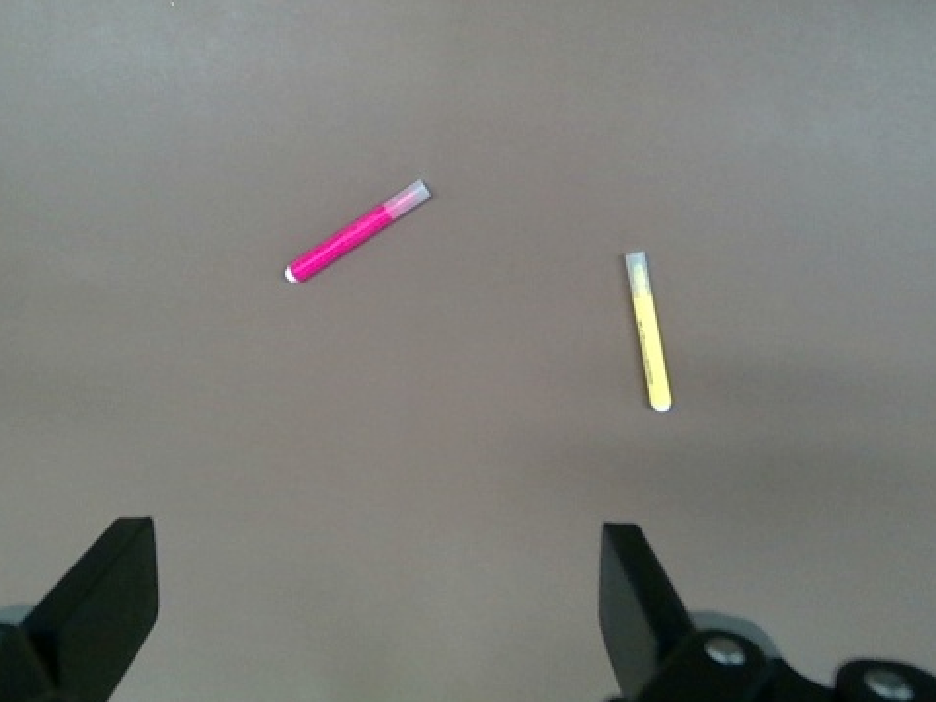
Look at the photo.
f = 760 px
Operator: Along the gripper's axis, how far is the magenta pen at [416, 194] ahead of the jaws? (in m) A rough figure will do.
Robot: 0.44 m
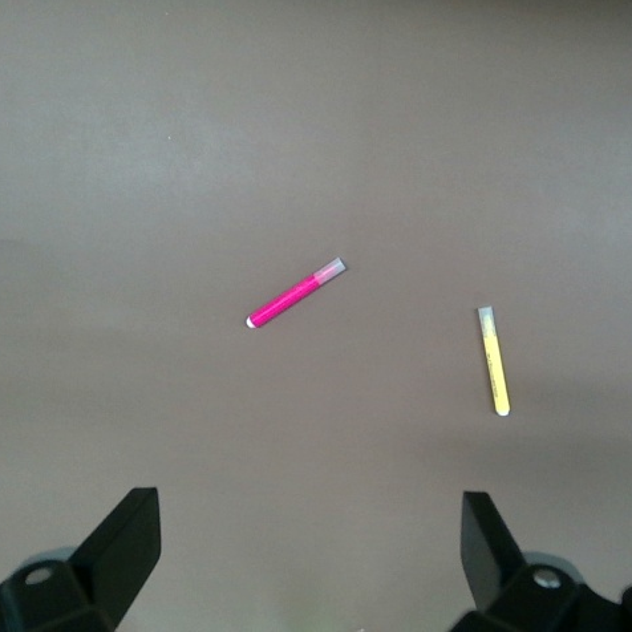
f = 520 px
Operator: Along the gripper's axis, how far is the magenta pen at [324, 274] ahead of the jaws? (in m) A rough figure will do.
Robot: 0.44 m
